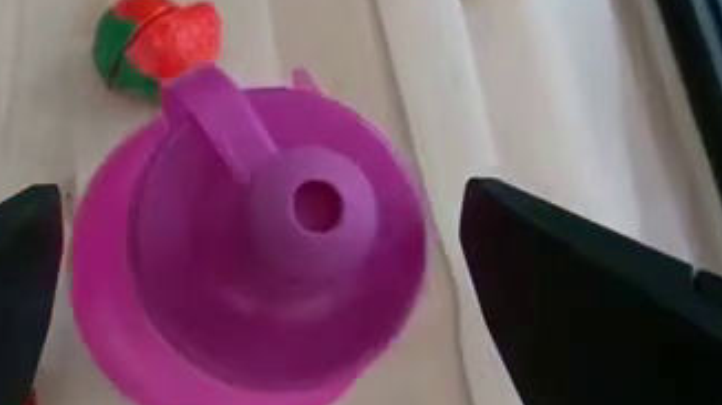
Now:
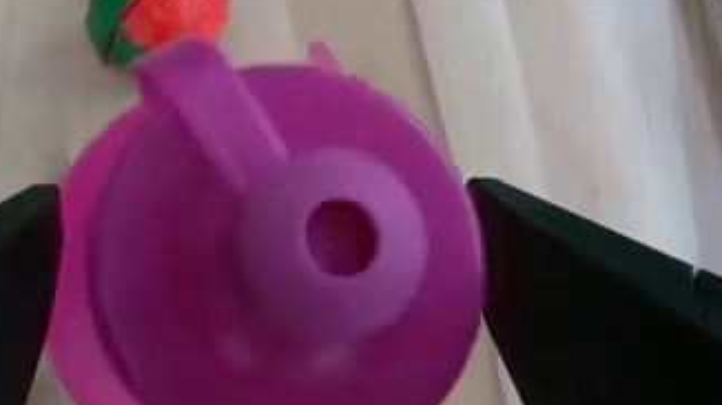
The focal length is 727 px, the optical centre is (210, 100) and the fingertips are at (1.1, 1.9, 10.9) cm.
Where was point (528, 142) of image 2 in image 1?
[491, 160]
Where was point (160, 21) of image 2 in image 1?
[160, 50]
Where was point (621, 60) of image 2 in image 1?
[573, 87]
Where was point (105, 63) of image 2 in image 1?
[109, 87]
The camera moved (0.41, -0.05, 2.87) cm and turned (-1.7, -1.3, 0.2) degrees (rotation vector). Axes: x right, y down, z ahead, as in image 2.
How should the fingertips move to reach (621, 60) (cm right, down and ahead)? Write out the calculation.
Match in image 1: (573, 87)
Lens distortion: small
Corrected for the turn = (573, 87) rotated by (1.7, 1.3, -0.2) degrees = (594, 64)
Parallax in x = 594 - 621 = -27 px
Pixels from centre = 594 - 210 = 384 px
Depth = (focal length · move right - pixels from centre · move ahead) / parallax = (727 · 0.41 - 384 · 2.87) / (-27) = (298.07 - 1102.08) / (-27) = -804.01 / (-27) = 29.8 cm
Right of the camera ≈ 17.1 cm
Down from the camera ≈ -1.6 cm
From the fingertips = (right, down, depth) - fingertips = (17.1, -1.6, 29.8) - (1.1, 1.9, 10.9) = (16.0, -3.5, 18.9) cm
Would closing now pinch that exact spot? no
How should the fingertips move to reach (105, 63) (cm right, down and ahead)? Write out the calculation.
Match in image 1: (109, 87)
Lens distortion: small
Corrected for the turn = (109, 87) rotated by (1.7, 1.3, -0.2) degrees = (126, 66)
Parallax in x = 126 - 105 = 21 px
Pixels from centre = 126 - 210 = -84 px
Depth = (focal length · move right - pixels from centre · move ahead) / parallax = (727 · 0.41 - (-84) · 2.87) / 21 = (298.07 - (-241.08)) / 21 = 539.15 / 21 = 25.7 cm
Right of the camera = (x - centre x) · depth / focal length = (105 - 210) · 25.7 / 727 = -3.7 cm
Down from the camera = (y - centre y) · depth / focal length = (63 - 100) · 25.7 / 727 = -1.3 cm
From the fingertips = (right, down, depth) - fingertips = (-3.7, -1.3, 25.7) - (1.1, 1.9, 10.9) = (-4.8, -3.2, 14.8) cm
Would closing now pinch that exact spot? no
